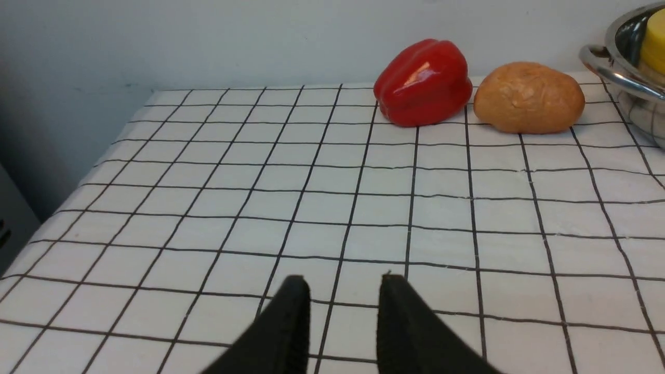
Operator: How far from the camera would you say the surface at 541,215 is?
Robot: Estimated at 35.7 cm.
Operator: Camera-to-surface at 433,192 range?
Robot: Maybe 38.9 cm.
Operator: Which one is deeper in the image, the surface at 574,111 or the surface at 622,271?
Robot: I'd go with the surface at 574,111.
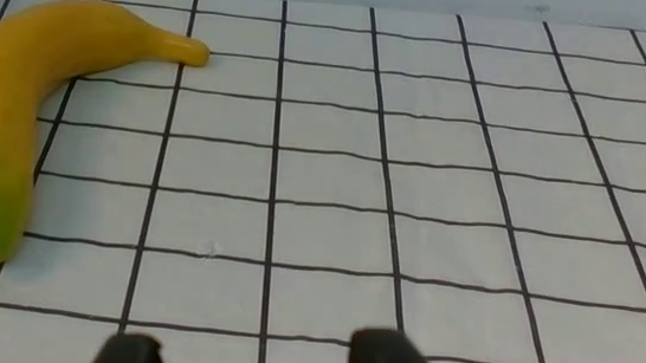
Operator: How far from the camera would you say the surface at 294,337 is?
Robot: Estimated at 37.2 cm.
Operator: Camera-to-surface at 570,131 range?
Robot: Maybe 51.5 cm.
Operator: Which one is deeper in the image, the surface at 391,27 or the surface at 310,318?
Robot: I'd go with the surface at 391,27.
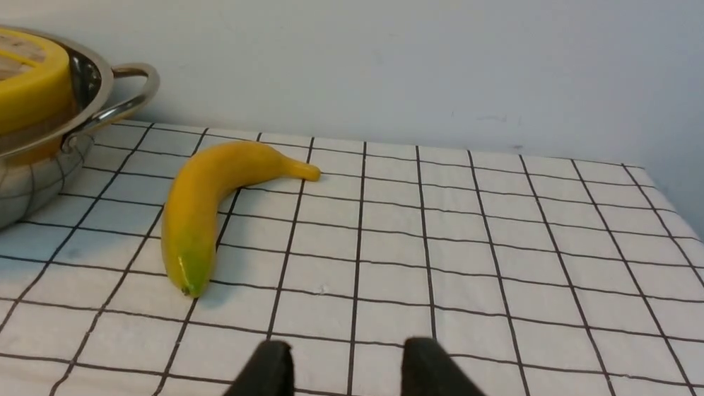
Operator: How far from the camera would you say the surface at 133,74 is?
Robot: Estimated at 50.4 cm.
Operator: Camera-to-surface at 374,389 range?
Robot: Maybe 33.7 cm.
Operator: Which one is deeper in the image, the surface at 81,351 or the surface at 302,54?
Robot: I'd go with the surface at 302,54.
